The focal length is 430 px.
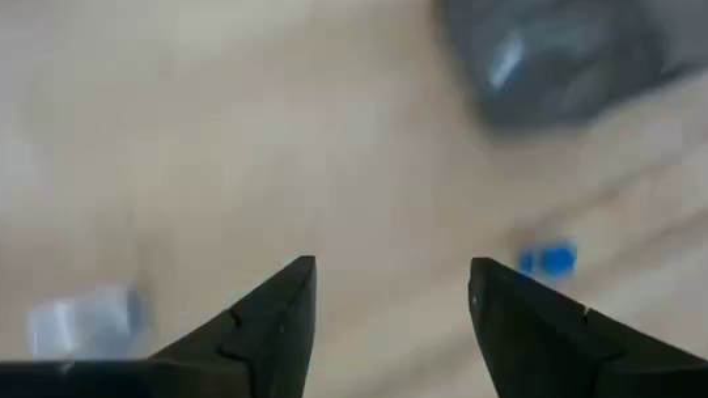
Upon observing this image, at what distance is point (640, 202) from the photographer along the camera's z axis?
315 millimetres

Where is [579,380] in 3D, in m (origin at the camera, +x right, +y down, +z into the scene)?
(0.033, 0.027, 0.063)

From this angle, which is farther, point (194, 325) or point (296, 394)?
point (194, 325)

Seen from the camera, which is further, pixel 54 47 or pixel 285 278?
pixel 54 47

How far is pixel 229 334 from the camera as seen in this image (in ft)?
0.22

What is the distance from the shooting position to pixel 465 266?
11.26 inches

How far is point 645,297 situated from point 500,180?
0.478ft

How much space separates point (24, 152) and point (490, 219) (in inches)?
11.32

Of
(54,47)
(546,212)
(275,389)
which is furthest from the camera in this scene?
(546,212)

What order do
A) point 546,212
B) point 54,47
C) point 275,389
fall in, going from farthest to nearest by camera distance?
point 546,212 → point 54,47 → point 275,389

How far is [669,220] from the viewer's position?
1.049 feet

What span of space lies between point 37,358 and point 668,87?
461 mm

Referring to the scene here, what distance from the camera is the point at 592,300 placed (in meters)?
0.30

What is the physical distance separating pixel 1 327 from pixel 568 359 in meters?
0.28

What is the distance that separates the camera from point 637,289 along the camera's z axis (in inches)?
12.31

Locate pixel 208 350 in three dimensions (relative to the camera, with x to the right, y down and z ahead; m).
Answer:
(-0.021, 0.022, 0.061)

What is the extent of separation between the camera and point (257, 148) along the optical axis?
26.1cm

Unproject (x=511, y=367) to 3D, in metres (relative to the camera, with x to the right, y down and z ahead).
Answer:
(0.031, 0.033, 0.083)

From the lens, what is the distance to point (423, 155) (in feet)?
0.93

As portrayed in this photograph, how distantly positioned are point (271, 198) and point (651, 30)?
1.020ft

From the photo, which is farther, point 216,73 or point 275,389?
point 216,73

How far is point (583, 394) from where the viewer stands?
0.06m

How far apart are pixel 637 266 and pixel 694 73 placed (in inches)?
6.18
